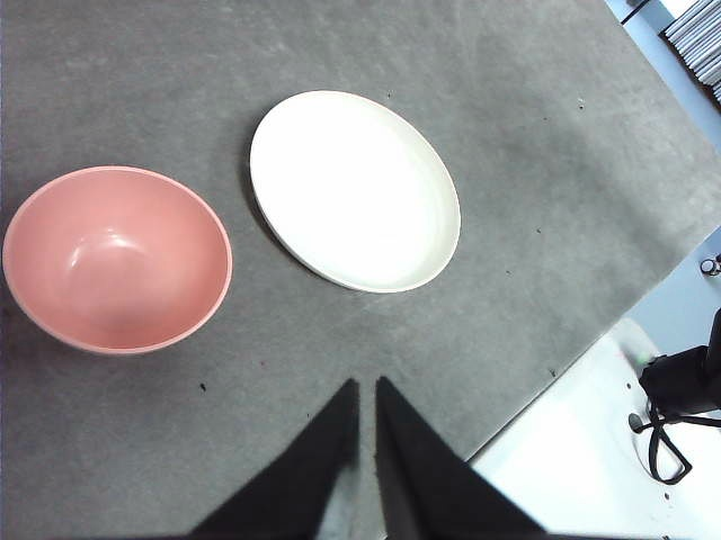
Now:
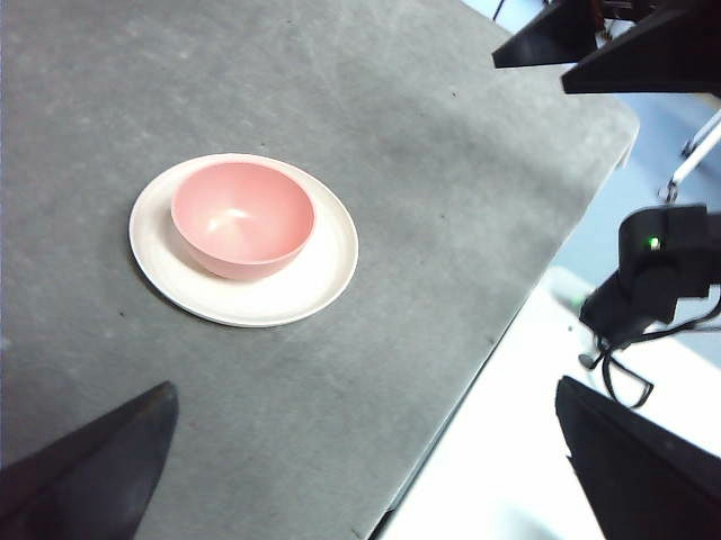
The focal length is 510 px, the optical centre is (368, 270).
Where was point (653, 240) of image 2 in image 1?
out of view
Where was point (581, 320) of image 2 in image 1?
[641, 381]
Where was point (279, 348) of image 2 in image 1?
[358, 313]
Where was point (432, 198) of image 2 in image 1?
[533, 209]
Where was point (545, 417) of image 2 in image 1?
[582, 466]
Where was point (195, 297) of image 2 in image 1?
[293, 235]
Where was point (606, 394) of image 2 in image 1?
[642, 462]
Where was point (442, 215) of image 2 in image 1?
[538, 229]
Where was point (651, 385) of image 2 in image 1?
[690, 466]
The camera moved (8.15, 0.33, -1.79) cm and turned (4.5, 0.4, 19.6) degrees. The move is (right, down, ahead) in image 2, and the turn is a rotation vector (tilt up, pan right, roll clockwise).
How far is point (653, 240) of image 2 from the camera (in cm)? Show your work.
Match in image 1: out of view, so can't triangulate
Estimated depth ≈ 43.9 cm
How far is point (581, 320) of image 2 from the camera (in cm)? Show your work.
Match in image 1: (641, 381)
Lens distortion: small
With the camera's turn undone = (641, 381) rotated by (-4.5, -0.4, -19.6) degrees = (668, 323)
Shift in x = 668 - 581 = 87 px
Pixels from centre = 668 - 368 = 300 px
Depth = (focal length × move right - pixels from centre × move ahead) / shift = (510 × 8.15 - 300 × (-1.79)) / 87 = (4156.5 - (-537)) / 87 = 4693.5 / 87 = 53.9 cm
